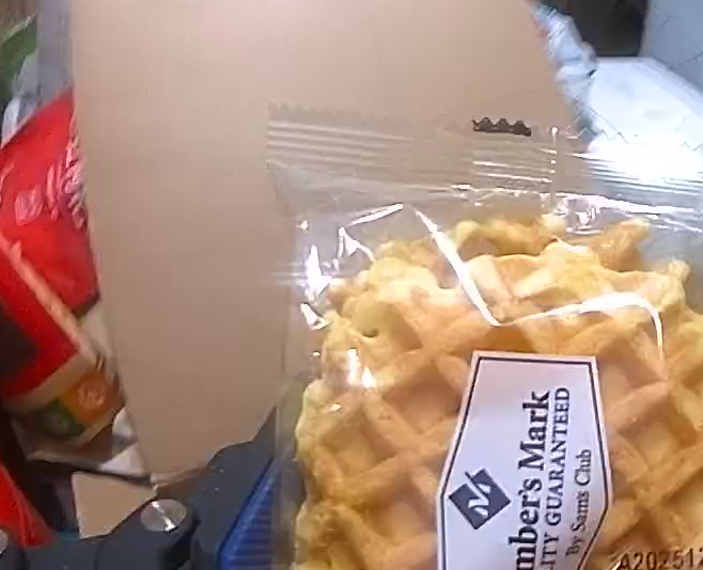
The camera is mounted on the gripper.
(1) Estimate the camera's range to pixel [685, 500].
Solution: 7.9 cm.
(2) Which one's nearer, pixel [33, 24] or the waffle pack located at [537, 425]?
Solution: The waffle pack located at [537, 425].
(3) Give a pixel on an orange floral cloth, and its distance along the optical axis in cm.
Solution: This image doesn't seem to have an orange floral cloth in it.
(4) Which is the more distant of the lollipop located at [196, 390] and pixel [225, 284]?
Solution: I'd need a view that shows the lollipop, and this one doesn't.
